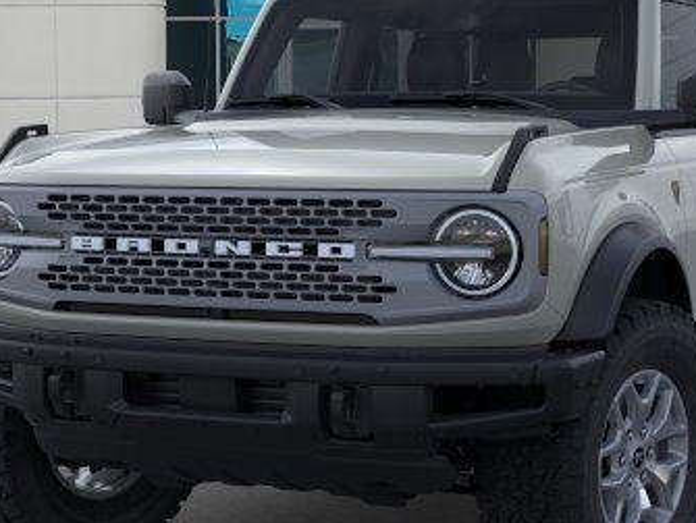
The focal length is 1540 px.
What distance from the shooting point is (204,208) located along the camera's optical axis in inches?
163

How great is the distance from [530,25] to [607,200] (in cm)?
119

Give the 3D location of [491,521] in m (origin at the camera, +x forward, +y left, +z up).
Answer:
(4.15, -0.38, -0.69)

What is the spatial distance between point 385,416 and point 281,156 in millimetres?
780

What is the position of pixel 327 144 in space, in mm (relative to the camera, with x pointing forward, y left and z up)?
(4258, 58, 325)

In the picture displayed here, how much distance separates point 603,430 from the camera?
4.16 m

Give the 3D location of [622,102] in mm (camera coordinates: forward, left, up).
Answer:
(5089, -918, 530)

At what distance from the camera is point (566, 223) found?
13.2 ft

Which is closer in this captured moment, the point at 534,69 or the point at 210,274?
the point at 210,274

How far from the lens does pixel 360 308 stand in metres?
3.96

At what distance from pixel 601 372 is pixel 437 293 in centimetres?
49

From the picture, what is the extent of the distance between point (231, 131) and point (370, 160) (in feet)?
2.74

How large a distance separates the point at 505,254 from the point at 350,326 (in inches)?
17.4

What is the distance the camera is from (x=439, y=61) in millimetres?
5382

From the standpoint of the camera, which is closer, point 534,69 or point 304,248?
point 304,248

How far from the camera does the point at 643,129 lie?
4.70m

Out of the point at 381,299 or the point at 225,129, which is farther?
the point at 225,129

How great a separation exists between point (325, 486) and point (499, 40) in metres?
1.95

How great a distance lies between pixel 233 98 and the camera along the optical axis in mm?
5536

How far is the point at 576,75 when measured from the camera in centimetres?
520

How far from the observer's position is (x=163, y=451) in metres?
4.18
